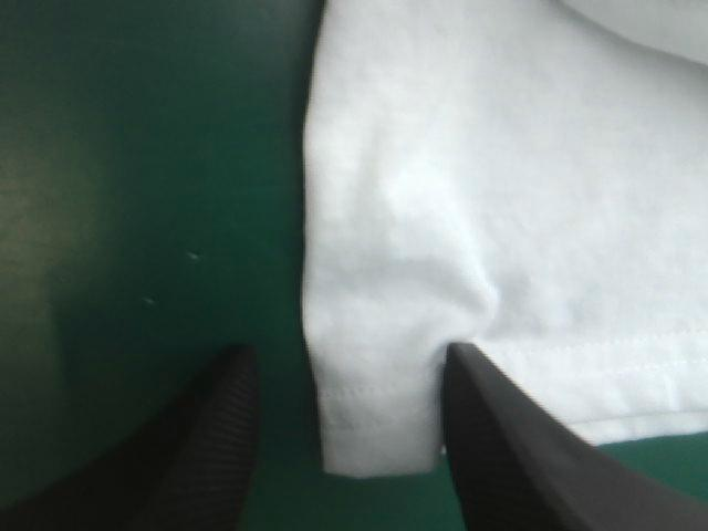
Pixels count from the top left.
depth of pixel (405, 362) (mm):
118
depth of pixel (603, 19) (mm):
112
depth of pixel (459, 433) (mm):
105
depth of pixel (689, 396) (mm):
134
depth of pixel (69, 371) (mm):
111
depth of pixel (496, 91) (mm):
112
